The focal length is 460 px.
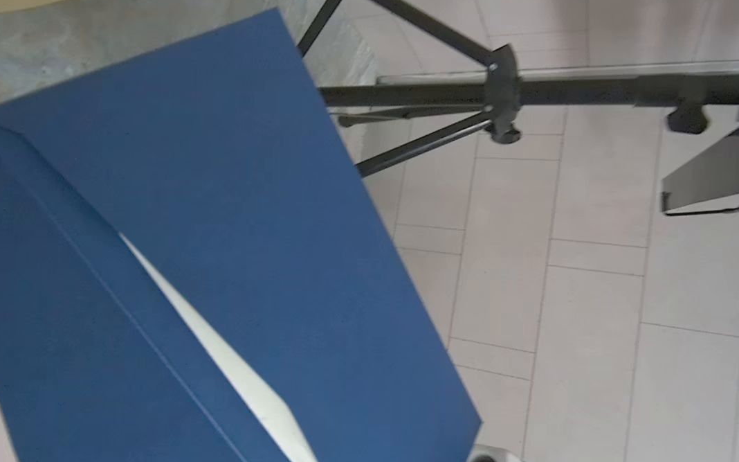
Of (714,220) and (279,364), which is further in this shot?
(714,220)

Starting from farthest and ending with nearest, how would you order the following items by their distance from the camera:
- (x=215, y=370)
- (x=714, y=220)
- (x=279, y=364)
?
(x=714, y=220)
(x=279, y=364)
(x=215, y=370)

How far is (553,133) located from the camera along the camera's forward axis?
2.225 feet

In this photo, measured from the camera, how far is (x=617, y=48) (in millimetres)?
593

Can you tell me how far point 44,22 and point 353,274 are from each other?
0.301 metres

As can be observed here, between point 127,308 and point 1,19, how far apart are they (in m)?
0.296

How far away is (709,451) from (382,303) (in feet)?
1.834

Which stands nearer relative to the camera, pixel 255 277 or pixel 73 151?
pixel 73 151

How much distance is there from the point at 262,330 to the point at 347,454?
0.061 metres

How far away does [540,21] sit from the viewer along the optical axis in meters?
0.584

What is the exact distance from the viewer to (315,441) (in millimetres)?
173

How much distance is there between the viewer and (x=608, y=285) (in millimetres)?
604

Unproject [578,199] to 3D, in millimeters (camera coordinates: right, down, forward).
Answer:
(303, -41, 644)

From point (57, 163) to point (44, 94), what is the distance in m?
0.017

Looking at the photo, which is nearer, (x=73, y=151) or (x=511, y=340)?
(x=73, y=151)

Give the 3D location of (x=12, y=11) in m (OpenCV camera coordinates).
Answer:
(-0.227, -0.131, 0.334)

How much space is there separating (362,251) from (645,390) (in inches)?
21.24

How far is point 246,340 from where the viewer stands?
16.0 centimetres

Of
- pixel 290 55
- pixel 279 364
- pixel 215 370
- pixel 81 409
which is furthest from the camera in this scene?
pixel 290 55

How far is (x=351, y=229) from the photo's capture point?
204 mm

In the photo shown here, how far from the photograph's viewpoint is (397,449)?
204 millimetres

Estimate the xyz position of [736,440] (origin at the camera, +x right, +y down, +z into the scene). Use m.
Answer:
(0.447, 0.239, 0.506)

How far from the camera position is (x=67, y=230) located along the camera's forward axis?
0.424 feet
